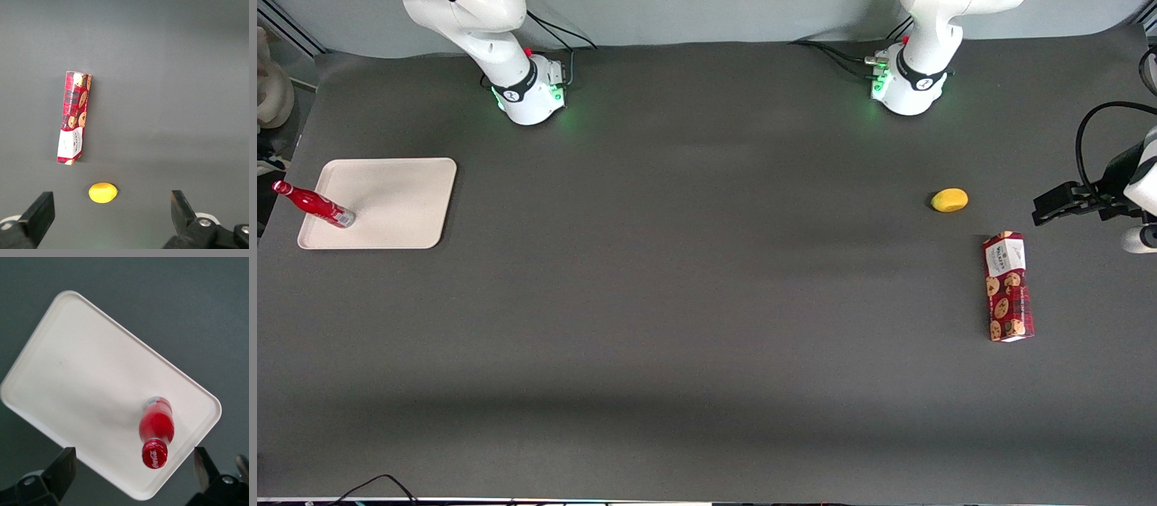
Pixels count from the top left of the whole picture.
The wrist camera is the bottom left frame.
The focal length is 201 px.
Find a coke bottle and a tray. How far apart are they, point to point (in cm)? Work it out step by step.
Coke bottle: pixel (156, 428), depth ≈ 26.5 cm
Tray: pixel (80, 387), depth ≈ 38.3 cm
Offset in the image plane ≈ 14.8 cm
Depth offset = 38.3 − 26.5 = 11.8 cm
Straight-line distance = √(offset in the image plane² + depth offset²) = √(14.8² + 11.8²) = 18.9 cm
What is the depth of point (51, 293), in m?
0.365
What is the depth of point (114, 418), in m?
0.389
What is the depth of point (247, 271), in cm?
34.7
